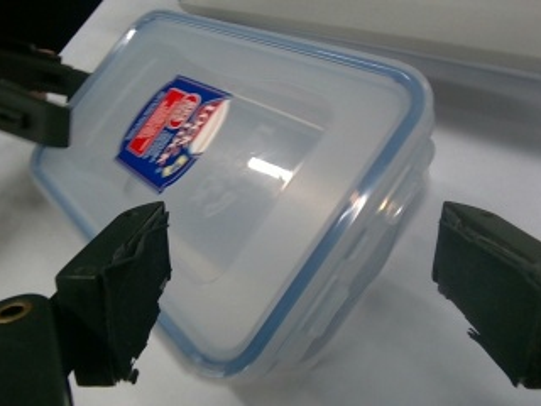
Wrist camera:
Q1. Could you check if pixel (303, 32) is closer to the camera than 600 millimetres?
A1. Yes.

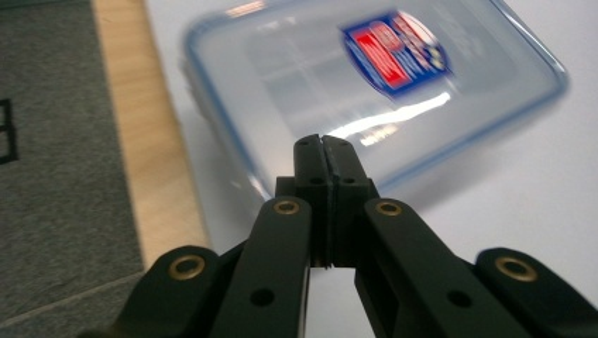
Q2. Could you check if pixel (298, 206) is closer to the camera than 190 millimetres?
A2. Yes.

